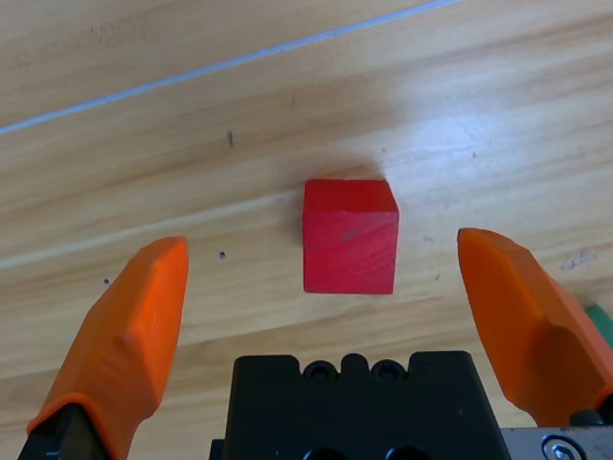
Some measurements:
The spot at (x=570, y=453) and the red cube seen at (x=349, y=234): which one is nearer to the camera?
the spot at (x=570, y=453)
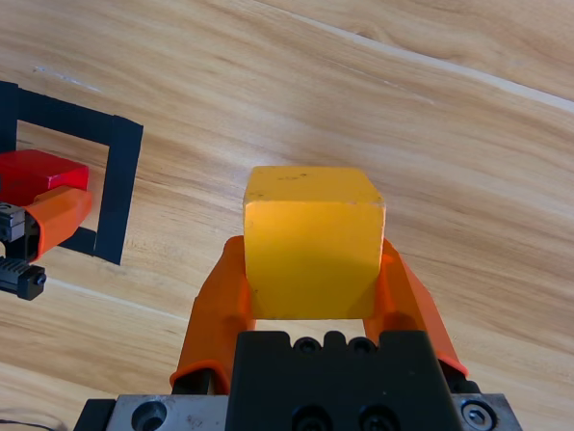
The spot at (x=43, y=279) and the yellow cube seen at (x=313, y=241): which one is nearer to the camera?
the yellow cube seen at (x=313, y=241)
